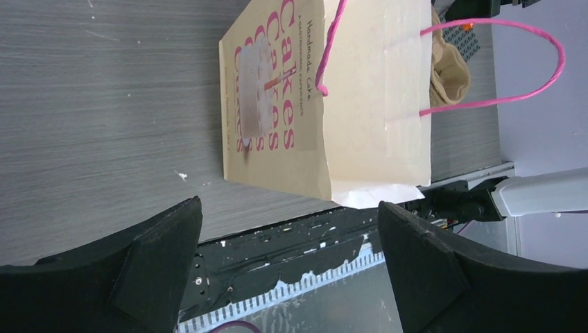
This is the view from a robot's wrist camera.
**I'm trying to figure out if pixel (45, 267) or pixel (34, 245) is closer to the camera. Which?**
That would be pixel (45, 267).

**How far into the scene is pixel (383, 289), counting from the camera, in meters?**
Somewhere near 0.600 meters.

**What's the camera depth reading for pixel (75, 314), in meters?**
0.063 meters, roughly.

